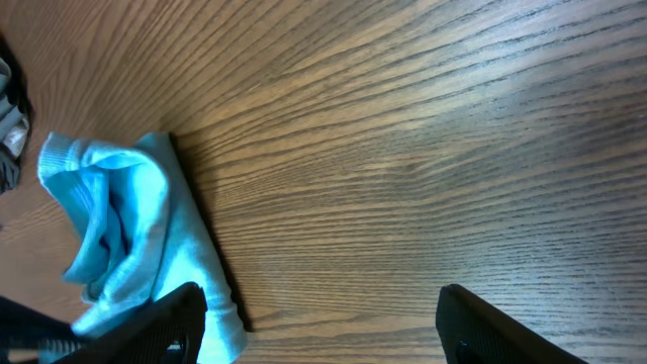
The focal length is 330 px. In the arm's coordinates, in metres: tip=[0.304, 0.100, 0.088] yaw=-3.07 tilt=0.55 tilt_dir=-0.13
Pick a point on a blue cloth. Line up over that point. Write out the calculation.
Blue cloth: pixel (117, 187)
Going straight down, the gripper lands at: (416, 195)
Error right in the picture: about -0.225 m
Error up in the picture: about -0.026 m, ignoring height (the point only appears above the landing spot because of the viewpoint)
Picture right, in the arm's axes = (cos(yaw), sin(yaw)) = (cos(-3.07), sin(-3.07)) = (-0.997, -0.072)
Picture up, in the arm's axes = (-sin(yaw), cos(yaw)) = (0.072, -0.997)
Move = error right * picture right + error up * picture up = -0.225 * (-0.997, -0.072) + (-0.026) * (0.072, -0.997) = (0.222, 0.042) m
Goal = tip + move = (0.304, 0.100) + (0.222, 0.042) = (0.526, 0.142) m
Distance to move = sqrt(0.222^2 + 0.042^2) = 0.226 m
Lined up to begin with (within 0.02 m)? 0.226 >= 0.02, so no
